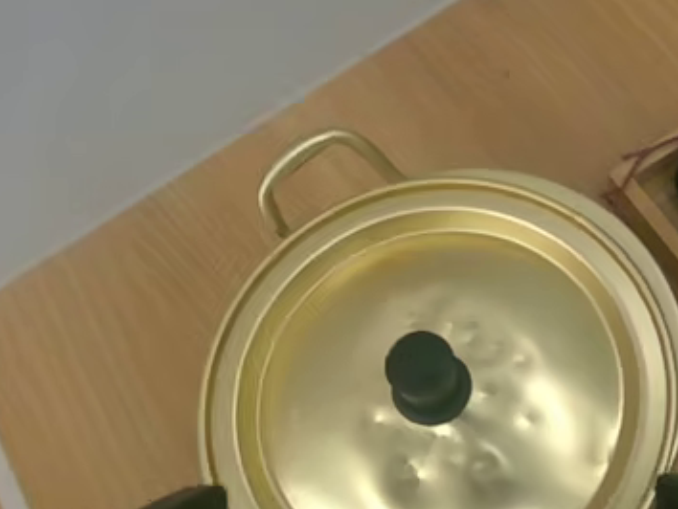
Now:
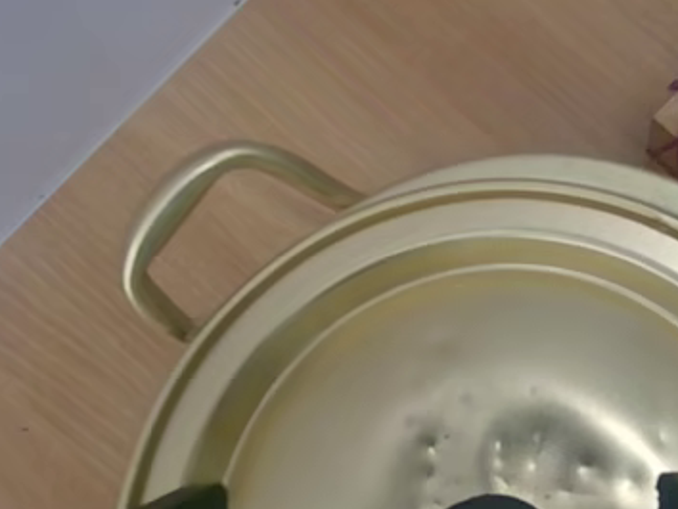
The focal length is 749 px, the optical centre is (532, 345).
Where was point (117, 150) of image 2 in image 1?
[258, 135]
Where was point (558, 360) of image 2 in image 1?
[497, 289]
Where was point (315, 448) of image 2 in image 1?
[342, 313]
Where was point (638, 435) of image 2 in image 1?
[533, 339]
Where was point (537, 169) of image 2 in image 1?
[511, 179]
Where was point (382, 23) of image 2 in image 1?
[450, 87]
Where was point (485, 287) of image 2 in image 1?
[465, 242]
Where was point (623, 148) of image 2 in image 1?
[590, 194]
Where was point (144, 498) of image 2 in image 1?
[237, 320]
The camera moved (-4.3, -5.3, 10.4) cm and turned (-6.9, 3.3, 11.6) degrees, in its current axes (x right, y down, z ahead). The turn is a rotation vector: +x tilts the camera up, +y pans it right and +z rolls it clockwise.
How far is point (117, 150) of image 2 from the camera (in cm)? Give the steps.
Match in image 1: (258, 135)
Lens distortion: small
Corrected for the turn = (258, 135) rotated by (6.9, -3.3, -11.6) degrees = (148, 97)
Disparity in y = 97 - 150 = -53 px
Pixels from centre = 97 - 345 = -248 px
Depth = (focal length * move down - pixels from centre * move ahead) / disparity = (749 * (-5.3) - (-248) * 10.4) / (-53) = (-3969.7 - (-2579.2)) / (-53) = -1390.5 / (-53) = 26.2 cm
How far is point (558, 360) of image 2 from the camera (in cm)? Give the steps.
Match in image 1: (497, 289)
Lens distortion: small
Corrected for the turn = (497, 289) rotated by (6.9, -3.3, -11.6) degrees = (433, 210)
Disparity in y = 210 - 360 = -150 px
Pixels from centre = 210 - 345 = -135 px
Depth = (focal length * move down - pixels from centre * move ahead) / disparity = (749 * (-5.3) - (-135) * 10.4) / (-150) = (-3969.7 - (-1404)) / (-150) = -2565.7 / (-150) = 17.1 cm
